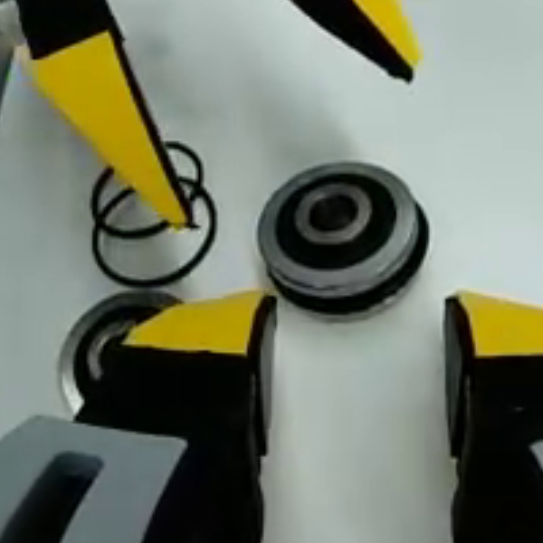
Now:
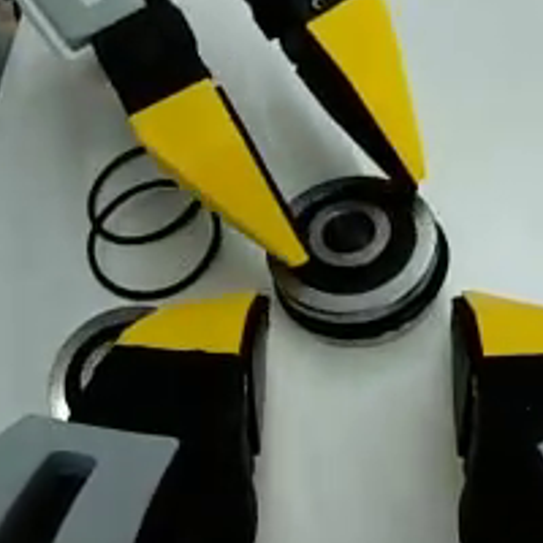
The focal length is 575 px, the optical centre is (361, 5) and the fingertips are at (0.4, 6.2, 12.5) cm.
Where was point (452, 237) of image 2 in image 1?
[431, 216]
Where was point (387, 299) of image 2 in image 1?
[368, 274]
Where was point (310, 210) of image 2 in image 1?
[297, 194]
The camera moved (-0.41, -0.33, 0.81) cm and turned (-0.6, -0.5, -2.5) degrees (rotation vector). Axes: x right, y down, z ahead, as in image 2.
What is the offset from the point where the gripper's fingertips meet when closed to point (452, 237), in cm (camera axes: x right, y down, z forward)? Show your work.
In image 1: (431, 216)
Lens distortion: too large to triangulate
Depth by eye ≈ 14.4 cm
Right of the camera ≈ 2.4 cm
Down from the camera ≈ 6.2 cm
Offset = (right, down, depth) - fingertips = (2.4, 6.2, 14.4) - (0.4, 6.2, 12.5) = (2.0, 0.0, 1.9) cm
If I closed now, would that point be between the fingertips? no
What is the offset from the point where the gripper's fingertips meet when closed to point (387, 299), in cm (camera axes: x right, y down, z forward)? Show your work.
In image 1: (368, 274)
Lens distortion: too large to triangulate
Depth by eye ≈ 11.5 cm
Right of the camera ≈ 0.6 cm
Down from the camera ≈ 6.5 cm
Offset = (right, down, depth) - fingertips = (0.6, 6.5, 11.5) - (0.4, 6.2, 12.5) = (0.2, 0.3, -1.0) cm
If I closed now, would that point be between the fingertips? yes
